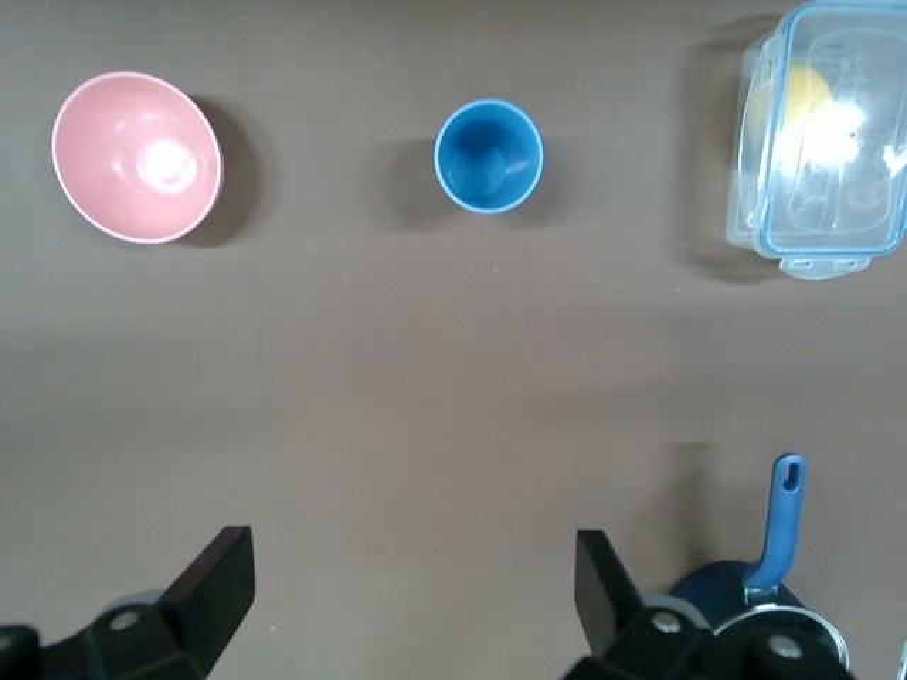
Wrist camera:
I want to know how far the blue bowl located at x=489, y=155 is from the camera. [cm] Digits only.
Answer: 51.5
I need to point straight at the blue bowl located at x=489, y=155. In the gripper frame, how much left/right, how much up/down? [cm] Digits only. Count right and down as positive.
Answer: [4.5, -19.4]
